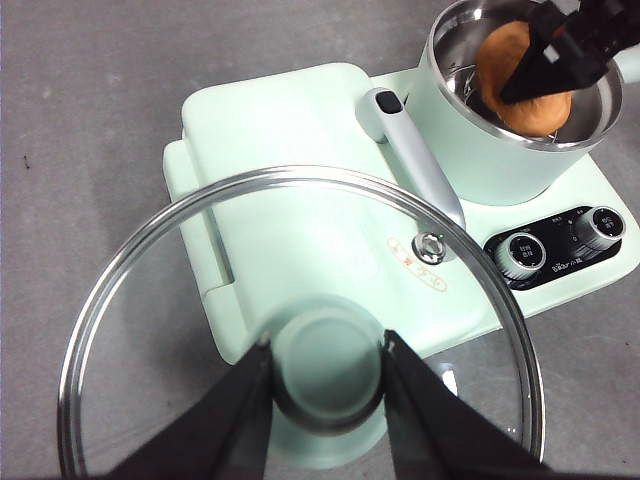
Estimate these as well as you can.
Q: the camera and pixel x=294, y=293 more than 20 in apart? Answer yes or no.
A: no
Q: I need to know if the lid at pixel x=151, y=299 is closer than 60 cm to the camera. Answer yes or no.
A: yes
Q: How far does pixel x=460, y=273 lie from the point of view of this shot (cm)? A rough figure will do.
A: 32 cm
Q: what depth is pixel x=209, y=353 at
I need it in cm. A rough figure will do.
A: 36 cm
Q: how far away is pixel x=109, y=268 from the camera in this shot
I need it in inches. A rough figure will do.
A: 6 in
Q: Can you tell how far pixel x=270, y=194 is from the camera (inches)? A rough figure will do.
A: 13 in
